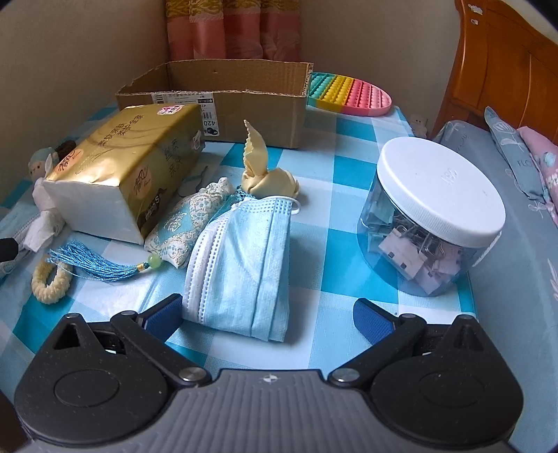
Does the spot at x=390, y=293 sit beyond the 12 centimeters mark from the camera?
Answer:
yes
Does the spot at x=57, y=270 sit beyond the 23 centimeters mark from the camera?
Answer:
no
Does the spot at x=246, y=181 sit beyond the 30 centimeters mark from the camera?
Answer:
no
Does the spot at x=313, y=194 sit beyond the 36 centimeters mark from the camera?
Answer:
no
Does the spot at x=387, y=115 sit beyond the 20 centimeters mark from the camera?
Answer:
yes
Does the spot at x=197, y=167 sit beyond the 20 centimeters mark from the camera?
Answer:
yes
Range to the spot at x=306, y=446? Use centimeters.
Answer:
3.6 centimeters
